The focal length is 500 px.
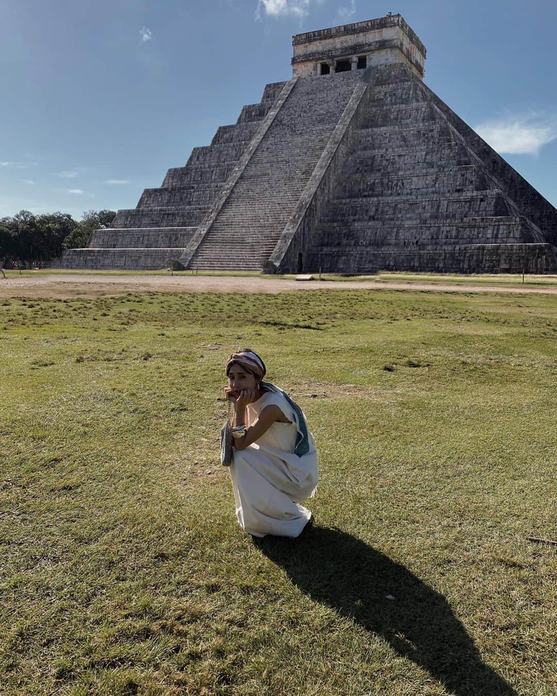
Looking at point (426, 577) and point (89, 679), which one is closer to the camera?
point (89, 679)

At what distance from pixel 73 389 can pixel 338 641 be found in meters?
4.15

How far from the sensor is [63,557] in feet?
8.84

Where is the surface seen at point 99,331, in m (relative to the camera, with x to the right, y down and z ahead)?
(-3.09, -0.28, 8.59)

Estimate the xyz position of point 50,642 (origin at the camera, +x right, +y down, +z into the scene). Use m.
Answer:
(-1.00, 1.29, 2.17)

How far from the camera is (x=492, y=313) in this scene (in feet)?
37.7

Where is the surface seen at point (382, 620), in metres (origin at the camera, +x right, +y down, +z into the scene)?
(0.48, 1.27, 2.31)

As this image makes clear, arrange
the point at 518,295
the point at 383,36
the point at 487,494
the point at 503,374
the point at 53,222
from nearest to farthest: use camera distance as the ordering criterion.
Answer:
the point at 487,494 < the point at 503,374 < the point at 518,295 < the point at 383,36 < the point at 53,222

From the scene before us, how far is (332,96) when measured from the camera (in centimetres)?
3416

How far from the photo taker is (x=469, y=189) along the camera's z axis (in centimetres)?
2523

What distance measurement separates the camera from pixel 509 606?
2.39 meters

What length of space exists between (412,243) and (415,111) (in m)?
10.7

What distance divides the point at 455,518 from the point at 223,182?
3328cm

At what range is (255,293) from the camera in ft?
49.5

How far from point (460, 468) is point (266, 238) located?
80.0 ft

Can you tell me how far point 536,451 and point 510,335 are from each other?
525 centimetres

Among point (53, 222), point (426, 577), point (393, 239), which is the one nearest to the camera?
point (426, 577)

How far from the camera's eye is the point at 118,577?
257 cm

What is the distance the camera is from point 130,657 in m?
2.11

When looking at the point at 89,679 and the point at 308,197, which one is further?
the point at 308,197

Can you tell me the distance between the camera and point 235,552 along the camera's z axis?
9.17 feet

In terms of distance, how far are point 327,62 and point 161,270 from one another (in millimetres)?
22019
